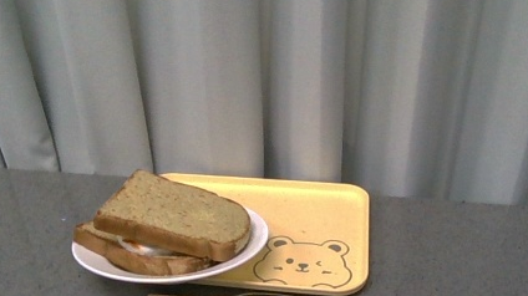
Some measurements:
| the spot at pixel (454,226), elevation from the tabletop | 0.0 centimeters. |
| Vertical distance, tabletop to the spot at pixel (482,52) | 19.5 centimeters. |
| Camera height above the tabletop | 33.3 centimeters. |
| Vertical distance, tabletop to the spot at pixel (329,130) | 9.3 centimeters. |
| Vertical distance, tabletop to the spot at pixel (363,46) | 19.8 centimeters. |
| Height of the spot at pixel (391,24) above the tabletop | 22.9 centimeters. |
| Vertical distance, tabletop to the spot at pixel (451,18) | 23.7 centimeters. |
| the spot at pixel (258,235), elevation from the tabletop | 4.9 centimeters. |
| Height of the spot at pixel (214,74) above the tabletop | 16.9 centimeters. |
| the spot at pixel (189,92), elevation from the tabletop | 14.0 centimeters. |
